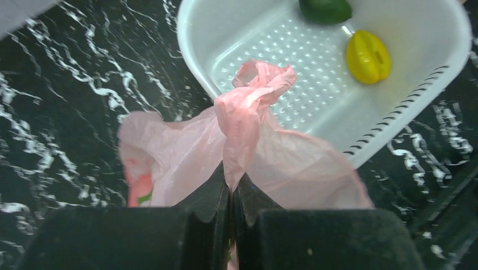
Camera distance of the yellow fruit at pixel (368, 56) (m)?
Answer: 0.413
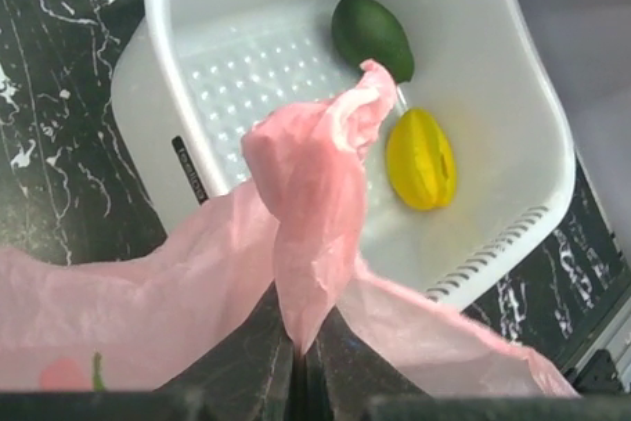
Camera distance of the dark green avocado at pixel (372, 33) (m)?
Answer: 0.534
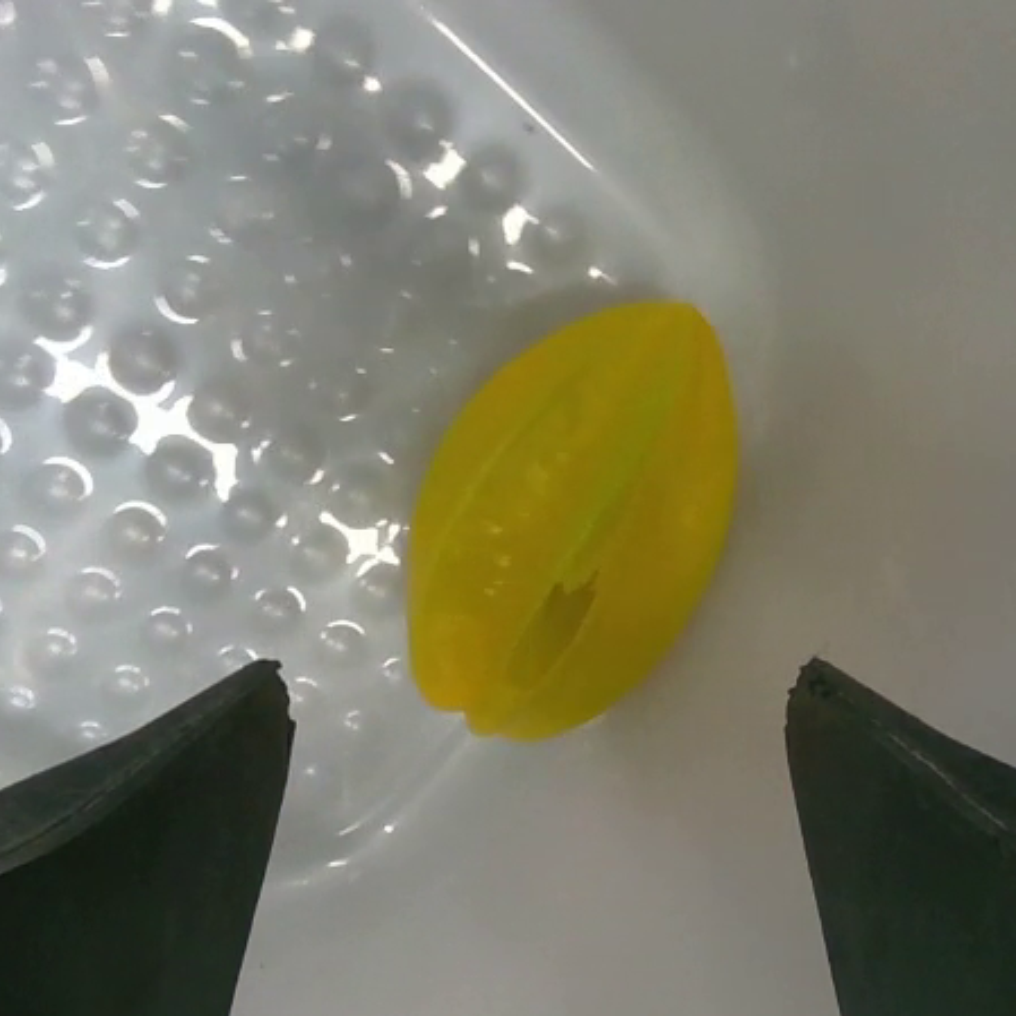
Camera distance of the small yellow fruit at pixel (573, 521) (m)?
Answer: 0.187
